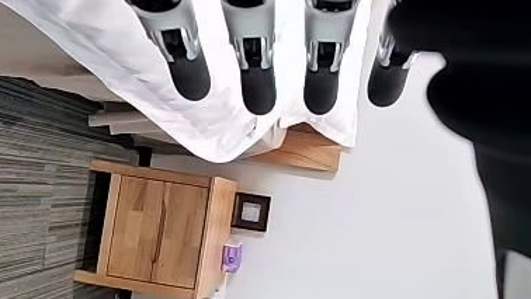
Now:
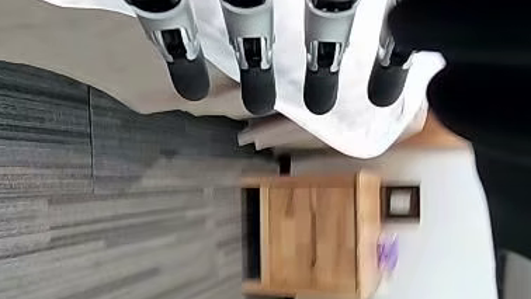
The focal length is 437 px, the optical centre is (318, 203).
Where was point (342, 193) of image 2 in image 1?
[195, 193]
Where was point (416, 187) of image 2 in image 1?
[268, 198]
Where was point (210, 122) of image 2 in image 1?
[62, 97]
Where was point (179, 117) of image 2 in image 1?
[25, 85]
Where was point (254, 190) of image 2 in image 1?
[105, 175]
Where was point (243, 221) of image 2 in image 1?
[86, 206]
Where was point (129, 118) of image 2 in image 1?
out of view
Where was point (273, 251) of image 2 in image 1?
[114, 242]
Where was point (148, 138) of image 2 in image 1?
out of view
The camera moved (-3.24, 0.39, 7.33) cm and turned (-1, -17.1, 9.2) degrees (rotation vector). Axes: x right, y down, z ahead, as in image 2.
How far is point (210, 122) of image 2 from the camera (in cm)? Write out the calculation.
In image 1: (62, 97)
Lens distortion: small
With the camera's turn undone = (62, 97) rotated by (1, 17.1, -9.2) degrees = (202, 130)
Shift in x = 202 − 210 = -8 px, too small to triangulate
Estimated depth ≈ 127.3 cm
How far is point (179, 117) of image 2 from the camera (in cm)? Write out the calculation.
In image 1: (25, 85)
Lens distortion: small
With the camera's turn undone = (25, 85) rotated by (1, 17.1, -9.2) degrees = (173, 126)
Shift in y = 126 − 117 = 9 px, too small to triangulate
Estimated depth ≈ 114.1 cm
